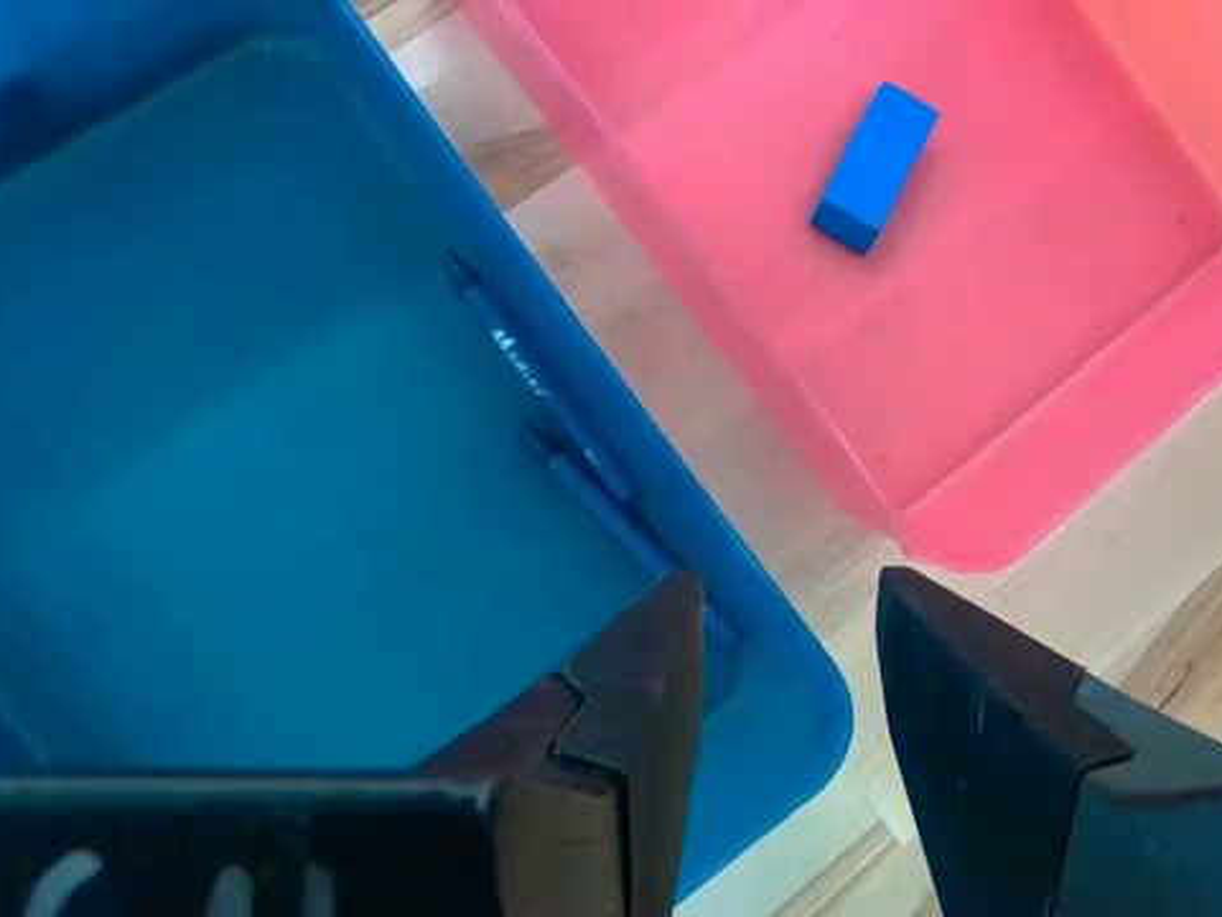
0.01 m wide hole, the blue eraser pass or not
no
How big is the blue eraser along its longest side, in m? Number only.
0.050
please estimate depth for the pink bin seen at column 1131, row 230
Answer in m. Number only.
0.269
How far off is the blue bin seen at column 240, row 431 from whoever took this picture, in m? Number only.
0.227
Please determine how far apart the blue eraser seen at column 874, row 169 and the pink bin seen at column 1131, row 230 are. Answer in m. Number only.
0.092
